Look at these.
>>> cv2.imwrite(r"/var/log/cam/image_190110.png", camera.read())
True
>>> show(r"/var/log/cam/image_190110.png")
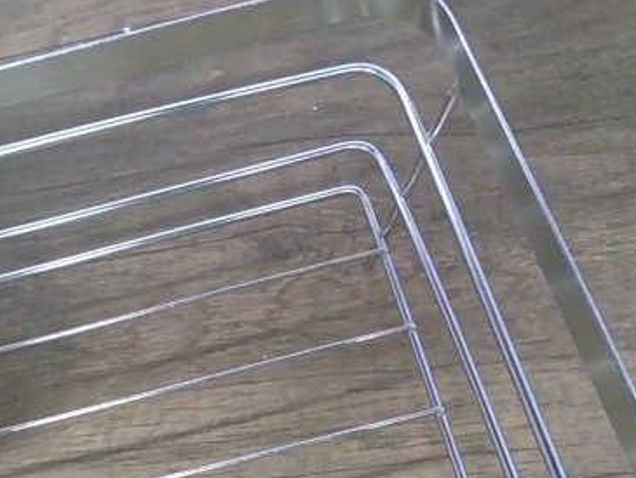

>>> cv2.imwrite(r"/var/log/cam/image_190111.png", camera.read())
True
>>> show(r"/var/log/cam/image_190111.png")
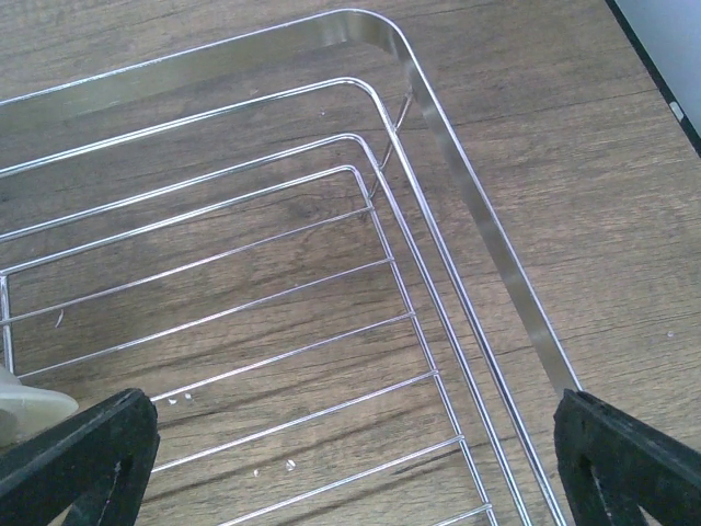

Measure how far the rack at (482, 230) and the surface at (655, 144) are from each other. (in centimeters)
20.5 cm or so.
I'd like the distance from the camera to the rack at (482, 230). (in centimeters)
14.1 cm, roughly.
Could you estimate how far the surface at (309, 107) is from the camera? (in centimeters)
The camera is 28.1 cm from the surface at (309, 107).
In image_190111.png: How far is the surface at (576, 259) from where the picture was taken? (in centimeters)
I'd estimate 24.3 cm.
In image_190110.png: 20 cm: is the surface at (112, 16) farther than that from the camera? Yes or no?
Yes
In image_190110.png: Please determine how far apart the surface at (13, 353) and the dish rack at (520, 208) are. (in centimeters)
Roughly 19.9 cm in a straight line.
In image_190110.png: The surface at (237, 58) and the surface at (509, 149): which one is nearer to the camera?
The surface at (509, 149) is nearer.
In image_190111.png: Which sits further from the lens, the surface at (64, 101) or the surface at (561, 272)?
I think the surface at (561, 272).
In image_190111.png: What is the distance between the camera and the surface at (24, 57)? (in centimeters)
It's 30.1 cm away.
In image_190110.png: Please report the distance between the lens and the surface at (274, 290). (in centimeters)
Its depth is about 27.1 cm.
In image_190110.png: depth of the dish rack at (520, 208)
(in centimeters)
About 17.0 cm from the camera.
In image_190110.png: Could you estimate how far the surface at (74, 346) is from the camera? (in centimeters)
About 26.0 cm from the camera.
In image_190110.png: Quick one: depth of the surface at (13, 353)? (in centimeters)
Close to 25.9 cm.
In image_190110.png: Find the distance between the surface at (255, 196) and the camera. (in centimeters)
Estimated at 29.0 cm.
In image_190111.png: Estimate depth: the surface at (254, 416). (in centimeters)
Estimated at 22.0 cm.
